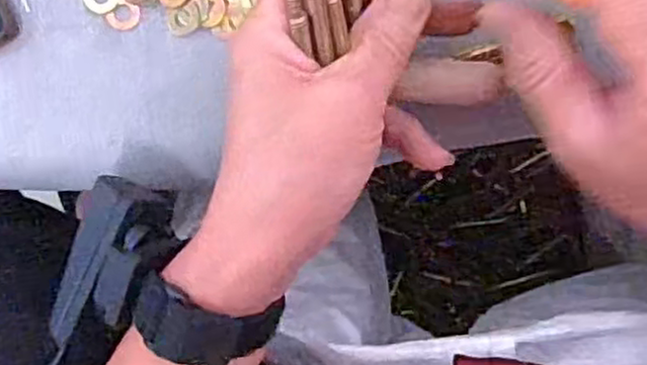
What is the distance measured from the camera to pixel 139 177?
352mm

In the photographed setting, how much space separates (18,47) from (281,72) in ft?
0.489

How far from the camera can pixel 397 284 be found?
68.7cm

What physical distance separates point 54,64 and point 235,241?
14.0cm

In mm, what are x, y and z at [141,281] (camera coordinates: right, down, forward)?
(-72, 39, 288)

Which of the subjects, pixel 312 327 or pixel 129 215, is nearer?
pixel 129 215

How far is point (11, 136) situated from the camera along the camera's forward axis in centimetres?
34.9

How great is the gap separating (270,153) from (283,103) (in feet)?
0.062

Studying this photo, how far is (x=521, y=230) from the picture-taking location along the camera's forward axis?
2.138 ft

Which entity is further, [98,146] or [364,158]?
[98,146]

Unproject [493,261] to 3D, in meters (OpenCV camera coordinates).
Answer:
(0.144, 0.067, 0.663)

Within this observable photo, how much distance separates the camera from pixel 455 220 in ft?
2.202

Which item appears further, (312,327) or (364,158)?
(312,327)

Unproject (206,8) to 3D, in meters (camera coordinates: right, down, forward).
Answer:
(-0.055, -0.082, 0.339)

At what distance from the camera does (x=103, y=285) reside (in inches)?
11.61

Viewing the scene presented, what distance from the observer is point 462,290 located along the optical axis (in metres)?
0.675

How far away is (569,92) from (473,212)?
400 millimetres

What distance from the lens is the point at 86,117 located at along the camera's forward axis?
1.132 ft

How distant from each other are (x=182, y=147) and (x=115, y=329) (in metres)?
0.097

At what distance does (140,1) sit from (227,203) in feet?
0.410

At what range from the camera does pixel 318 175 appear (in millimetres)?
270
